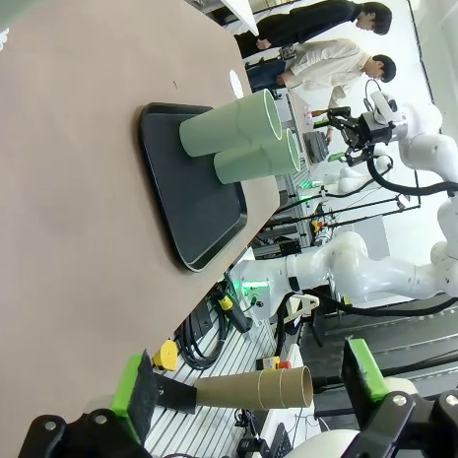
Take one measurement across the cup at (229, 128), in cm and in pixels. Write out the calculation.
Actual span ≈ 7.2 cm
Edges: (224, 105), (235, 148)
Span in the image = √((235 - 224)² + (148 - 105)²) = 44 px
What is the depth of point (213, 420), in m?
0.74
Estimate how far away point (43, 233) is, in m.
0.28
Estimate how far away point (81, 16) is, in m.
0.36
